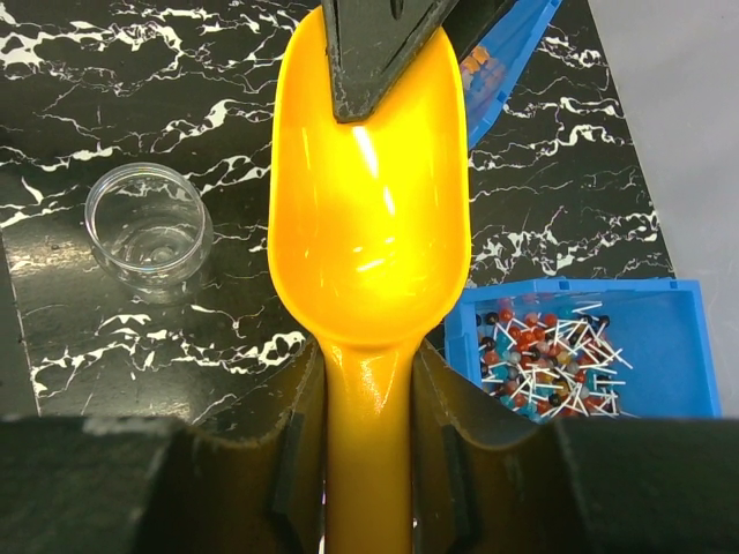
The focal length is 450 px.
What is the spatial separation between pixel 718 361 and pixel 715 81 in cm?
33.8

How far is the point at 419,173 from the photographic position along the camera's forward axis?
144 millimetres

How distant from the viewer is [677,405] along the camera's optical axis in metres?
0.445

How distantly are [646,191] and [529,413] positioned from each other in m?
0.634

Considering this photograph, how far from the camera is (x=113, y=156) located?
37.1 cm

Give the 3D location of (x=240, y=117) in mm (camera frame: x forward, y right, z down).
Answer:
(415, -123, -152)

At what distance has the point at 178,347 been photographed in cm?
36.5

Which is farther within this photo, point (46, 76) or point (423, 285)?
point (46, 76)

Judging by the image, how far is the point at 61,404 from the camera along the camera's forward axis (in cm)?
33.1

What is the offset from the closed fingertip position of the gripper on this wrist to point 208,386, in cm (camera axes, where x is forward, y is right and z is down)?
(21.9, -13.3, 6.6)

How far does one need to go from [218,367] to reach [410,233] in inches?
11.22

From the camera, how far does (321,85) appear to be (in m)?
0.146

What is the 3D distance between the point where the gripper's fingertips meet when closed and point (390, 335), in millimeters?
33

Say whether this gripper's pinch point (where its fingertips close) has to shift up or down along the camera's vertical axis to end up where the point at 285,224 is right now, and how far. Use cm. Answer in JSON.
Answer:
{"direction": "up", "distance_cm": 3.6}

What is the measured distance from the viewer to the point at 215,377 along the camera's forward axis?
1.217 feet

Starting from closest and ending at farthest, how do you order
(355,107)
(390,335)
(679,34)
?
(390,335) < (355,107) < (679,34)

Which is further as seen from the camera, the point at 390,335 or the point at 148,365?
the point at 148,365

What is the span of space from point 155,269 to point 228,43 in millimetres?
272

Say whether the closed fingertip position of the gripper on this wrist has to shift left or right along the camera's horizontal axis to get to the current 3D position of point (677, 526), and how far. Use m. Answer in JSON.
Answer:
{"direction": "right", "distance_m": 0.027}

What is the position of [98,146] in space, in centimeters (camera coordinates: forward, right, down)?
(36.8, -22.6, -11.2)

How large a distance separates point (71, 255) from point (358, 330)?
0.328m

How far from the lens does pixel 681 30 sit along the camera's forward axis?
52.3 cm

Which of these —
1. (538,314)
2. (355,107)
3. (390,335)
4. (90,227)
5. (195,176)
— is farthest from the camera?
(538,314)

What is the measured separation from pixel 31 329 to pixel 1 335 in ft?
0.061

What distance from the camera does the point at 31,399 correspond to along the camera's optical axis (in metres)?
0.325

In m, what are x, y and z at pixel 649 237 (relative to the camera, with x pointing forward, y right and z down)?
(0.586, 0.360, -0.059)
